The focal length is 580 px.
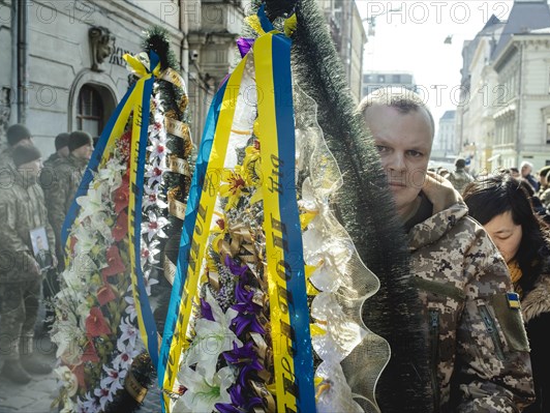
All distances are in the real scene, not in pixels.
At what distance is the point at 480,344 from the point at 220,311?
2.71 feet

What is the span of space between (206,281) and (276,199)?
1.24 feet

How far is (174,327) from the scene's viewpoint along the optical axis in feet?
6.20

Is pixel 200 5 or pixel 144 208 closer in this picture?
pixel 144 208

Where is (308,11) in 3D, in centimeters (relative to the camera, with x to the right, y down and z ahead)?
(10, -58, 171)

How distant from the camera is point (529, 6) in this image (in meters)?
54.7

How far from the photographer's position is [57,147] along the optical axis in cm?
670

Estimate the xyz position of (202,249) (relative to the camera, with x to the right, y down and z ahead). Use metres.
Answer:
(-0.24, 0.14, 1.86)

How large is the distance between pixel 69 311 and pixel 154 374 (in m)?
0.62

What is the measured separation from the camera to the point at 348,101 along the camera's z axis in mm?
1621

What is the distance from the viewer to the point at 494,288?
1864 millimetres

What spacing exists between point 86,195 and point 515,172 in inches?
479

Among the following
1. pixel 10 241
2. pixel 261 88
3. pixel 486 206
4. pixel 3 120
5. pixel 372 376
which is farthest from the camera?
pixel 3 120

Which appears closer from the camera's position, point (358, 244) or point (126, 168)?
point (358, 244)

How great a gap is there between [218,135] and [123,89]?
34.5 ft

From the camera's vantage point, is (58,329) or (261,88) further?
(58,329)

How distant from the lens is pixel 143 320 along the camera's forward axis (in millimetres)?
3031

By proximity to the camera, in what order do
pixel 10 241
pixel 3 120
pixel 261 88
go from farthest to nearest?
pixel 3 120 > pixel 10 241 > pixel 261 88

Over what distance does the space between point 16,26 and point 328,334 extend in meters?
8.23

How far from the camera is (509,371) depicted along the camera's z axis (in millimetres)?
1791

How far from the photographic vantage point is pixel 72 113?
9.78m

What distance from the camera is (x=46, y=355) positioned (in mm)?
5377

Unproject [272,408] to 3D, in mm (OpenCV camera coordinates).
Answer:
(-7, 547, 1561)
